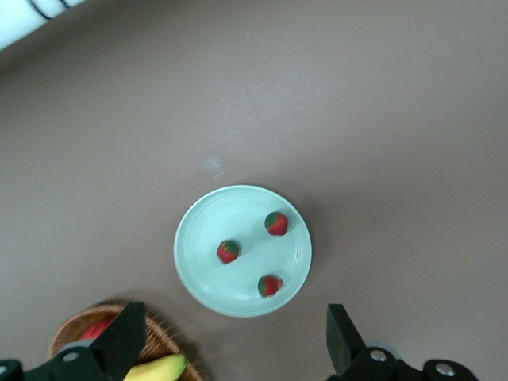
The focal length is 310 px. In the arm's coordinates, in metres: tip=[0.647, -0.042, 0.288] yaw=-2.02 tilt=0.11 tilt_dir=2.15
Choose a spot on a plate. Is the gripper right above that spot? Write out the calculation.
Plate: at (233, 212)
Going straight down, the gripper lands at: (260, 200)
Error right in the image ≈ -0.041 m
Error up in the image ≈ -0.017 m
Image right, in the arm's axes = (cos(yaw), sin(yaw)) = (cos(-2.02), sin(-2.02)) = (-0.434, -0.901)
Image up, in the arm's axes = (-sin(yaw), cos(yaw)) = (0.901, -0.434)
Move = error right × image right + error up × image up = -0.041 × (-0.434, -0.901) + (-0.017) × (0.901, -0.434) = (0.002, 0.044) m
Goal = tip + move = (0.647, -0.042) + (0.002, 0.044) = (0.649, 0.002) m
Length of the move = √(0.002² + 0.044²) = 0.044 m
Lined up (within 0.02 m)? 0.044 ≥ 0.02, so no
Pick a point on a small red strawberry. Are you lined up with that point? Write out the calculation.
Small red strawberry: at (275, 221)
Going straight down, the gripper lands at: (260, 200)
Error right in the image ≈ 0.022 m
Error up in the image ≈ -0.024 m
Image right, in the arm's axes = (cos(yaw), sin(yaw)) = (cos(-2.02), sin(-2.02)) = (-0.434, -0.901)
Image up, in the arm's axes = (-sin(yaw), cos(yaw)) = (0.901, -0.434)
Move = error right × image right + error up × image up = 0.022 × (-0.434, -0.901) + (-0.024) × (0.901, -0.434) = (-0.031, -0.009) m
Goal = tip + move = (0.647, -0.042) + (-0.031, -0.009) = (0.616, -0.051) m
Length of the move = √((-0.031)² + (-0.009)²) = 0.032 m
Lined up (within 0.02 m)? 0.032 ≥ 0.02, so no
